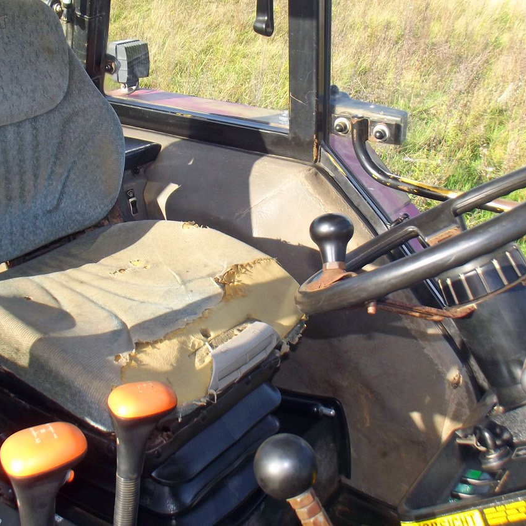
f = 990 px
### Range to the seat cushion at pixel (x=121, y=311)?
53.0 in

